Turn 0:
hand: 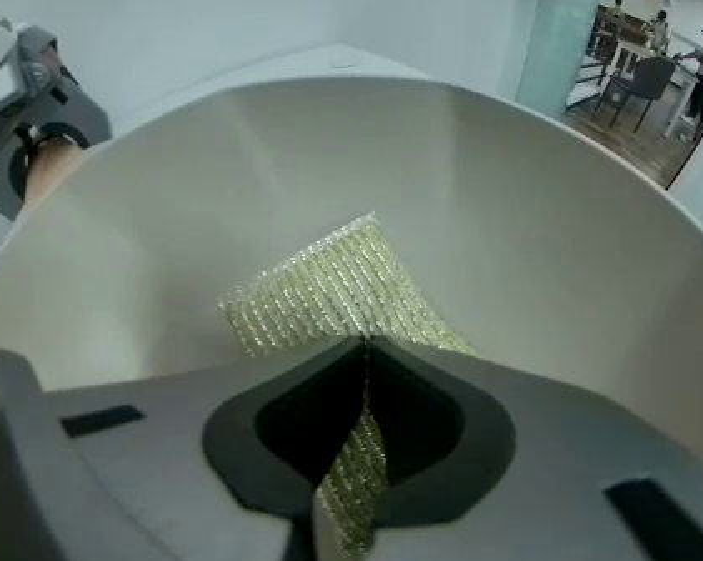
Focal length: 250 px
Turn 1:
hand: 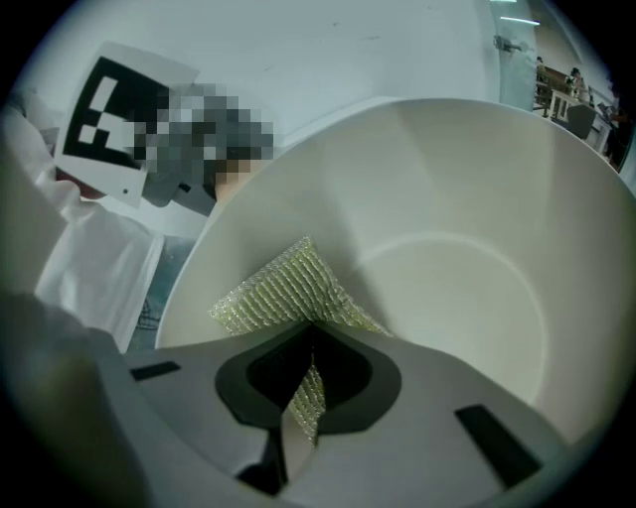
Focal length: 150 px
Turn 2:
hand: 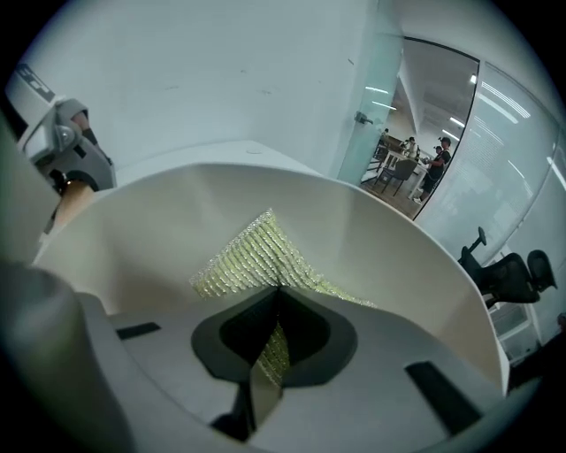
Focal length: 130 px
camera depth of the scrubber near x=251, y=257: 4.6 inches
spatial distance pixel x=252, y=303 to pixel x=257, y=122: 28.2 inches
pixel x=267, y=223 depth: 4.8 inches
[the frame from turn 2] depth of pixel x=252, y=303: 2.9 inches
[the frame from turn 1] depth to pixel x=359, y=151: 3.9 inches
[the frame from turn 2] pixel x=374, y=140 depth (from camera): 47.1 inches
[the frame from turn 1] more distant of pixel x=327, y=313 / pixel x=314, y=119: pixel x=314, y=119
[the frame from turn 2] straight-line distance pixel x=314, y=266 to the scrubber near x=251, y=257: 2.3 inches
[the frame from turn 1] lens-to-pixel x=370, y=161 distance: 4.0 inches
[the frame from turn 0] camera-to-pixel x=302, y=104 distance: 4.2 inches
